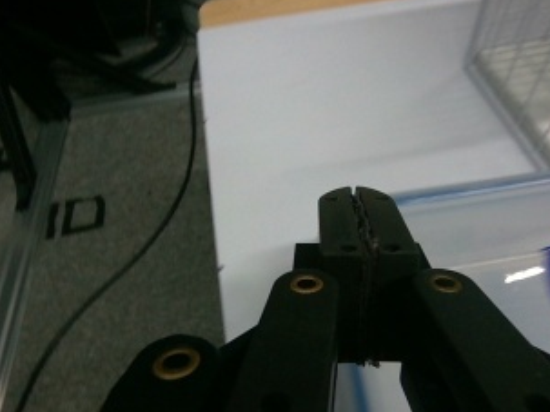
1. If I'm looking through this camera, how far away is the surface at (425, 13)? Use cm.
It's about 35.0 cm away.
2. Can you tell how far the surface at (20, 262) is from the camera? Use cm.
About 114.9 cm from the camera.
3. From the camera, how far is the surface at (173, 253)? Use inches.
Depth: 42.8 in.
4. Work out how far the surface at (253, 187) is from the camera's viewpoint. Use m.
0.260 m from the camera.
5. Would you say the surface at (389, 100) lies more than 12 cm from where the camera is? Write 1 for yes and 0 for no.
1
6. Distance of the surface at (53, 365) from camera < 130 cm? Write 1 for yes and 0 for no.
1
